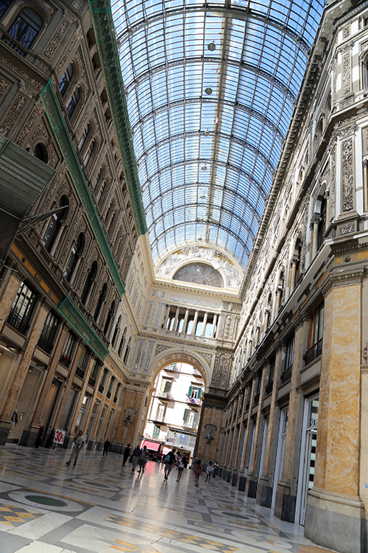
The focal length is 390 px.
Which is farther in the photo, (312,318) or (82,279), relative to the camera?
(82,279)

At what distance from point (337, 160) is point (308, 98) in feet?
26.1

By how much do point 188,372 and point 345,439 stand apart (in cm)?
5295

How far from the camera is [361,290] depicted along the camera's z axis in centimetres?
970

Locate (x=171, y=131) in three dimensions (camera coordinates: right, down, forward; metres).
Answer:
(-1.10, -13.06, 35.12)

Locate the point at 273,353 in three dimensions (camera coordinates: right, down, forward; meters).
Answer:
(4.09, 3.52, 17.80)

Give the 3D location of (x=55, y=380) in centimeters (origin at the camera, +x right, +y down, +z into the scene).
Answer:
(-717, 582, 2172)

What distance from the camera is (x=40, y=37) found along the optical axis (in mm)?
14219

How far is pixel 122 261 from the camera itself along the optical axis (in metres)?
31.3

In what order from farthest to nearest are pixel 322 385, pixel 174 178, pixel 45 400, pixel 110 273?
pixel 174 178, pixel 110 273, pixel 45 400, pixel 322 385

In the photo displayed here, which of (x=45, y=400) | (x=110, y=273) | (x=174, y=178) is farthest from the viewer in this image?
(x=174, y=178)

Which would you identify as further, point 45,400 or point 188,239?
point 188,239

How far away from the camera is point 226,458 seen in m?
31.0

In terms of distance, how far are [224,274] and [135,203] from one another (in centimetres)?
1961

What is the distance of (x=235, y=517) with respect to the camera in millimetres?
9609

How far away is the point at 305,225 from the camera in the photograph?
15266 mm

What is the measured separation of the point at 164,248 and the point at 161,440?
1104 inches

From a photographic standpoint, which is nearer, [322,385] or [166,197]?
[322,385]

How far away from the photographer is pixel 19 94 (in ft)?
43.3

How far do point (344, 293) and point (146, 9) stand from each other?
21.8 m

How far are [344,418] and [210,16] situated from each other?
25434mm

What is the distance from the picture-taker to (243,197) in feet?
135

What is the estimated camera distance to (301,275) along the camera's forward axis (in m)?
13.9
